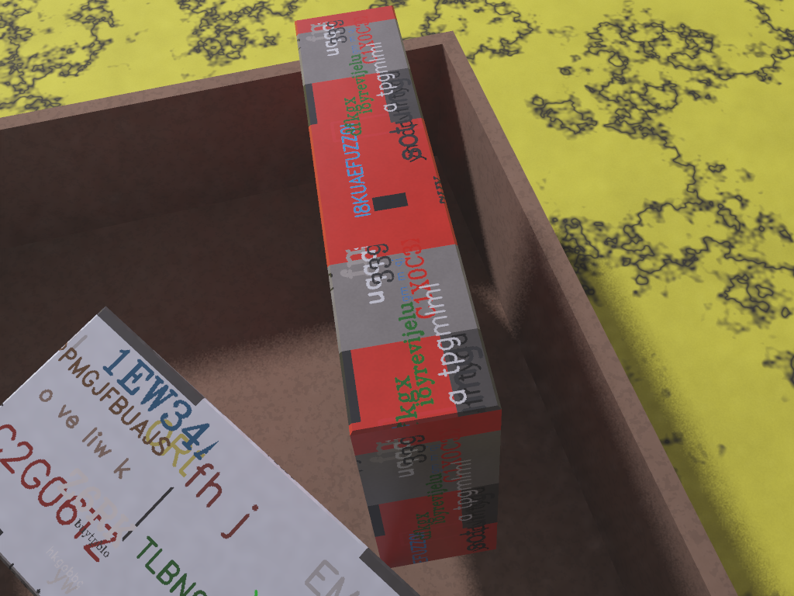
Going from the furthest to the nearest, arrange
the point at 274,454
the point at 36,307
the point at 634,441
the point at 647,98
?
the point at 647,98 → the point at 36,307 → the point at 274,454 → the point at 634,441

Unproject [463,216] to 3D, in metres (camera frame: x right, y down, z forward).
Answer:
(0.033, -0.041, 0.418)

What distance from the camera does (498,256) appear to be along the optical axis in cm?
37.4

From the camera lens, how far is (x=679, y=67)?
19.06 inches

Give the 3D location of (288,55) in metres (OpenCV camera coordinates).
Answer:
(-0.064, -0.141, 0.492)

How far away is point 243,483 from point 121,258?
21.6 centimetres

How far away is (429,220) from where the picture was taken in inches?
9.60

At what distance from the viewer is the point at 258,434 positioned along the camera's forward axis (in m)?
0.352

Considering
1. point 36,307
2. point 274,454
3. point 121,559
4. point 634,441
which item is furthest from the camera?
point 36,307

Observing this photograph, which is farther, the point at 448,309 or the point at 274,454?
the point at 274,454

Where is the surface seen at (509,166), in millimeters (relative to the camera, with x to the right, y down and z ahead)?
(45, -53, 339)

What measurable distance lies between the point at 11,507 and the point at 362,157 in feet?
0.459

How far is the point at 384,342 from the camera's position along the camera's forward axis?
0.716 feet

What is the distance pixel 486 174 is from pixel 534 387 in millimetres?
94

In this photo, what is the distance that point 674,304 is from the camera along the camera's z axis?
1.285 feet

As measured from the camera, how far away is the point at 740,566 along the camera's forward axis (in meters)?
0.323

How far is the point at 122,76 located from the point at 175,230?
0.411ft

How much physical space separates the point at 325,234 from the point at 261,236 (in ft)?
0.573

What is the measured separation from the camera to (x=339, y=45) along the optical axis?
11.80 inches

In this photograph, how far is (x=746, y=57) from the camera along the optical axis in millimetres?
489

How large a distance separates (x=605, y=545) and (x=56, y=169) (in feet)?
0.930
